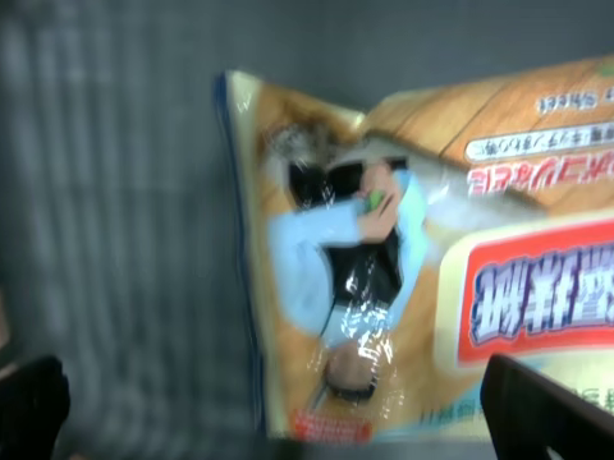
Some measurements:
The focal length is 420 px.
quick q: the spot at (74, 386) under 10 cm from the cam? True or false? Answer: false
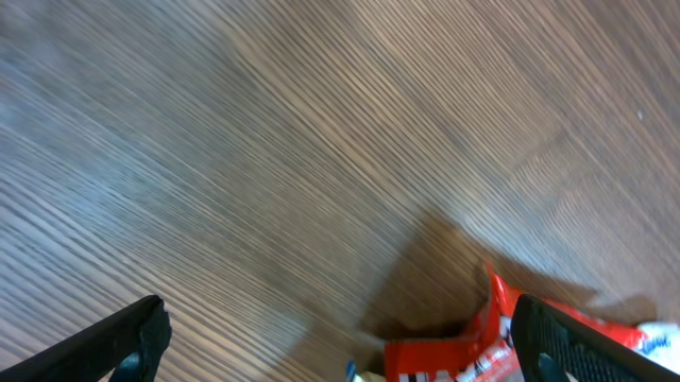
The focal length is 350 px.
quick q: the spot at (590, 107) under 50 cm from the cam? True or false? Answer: true
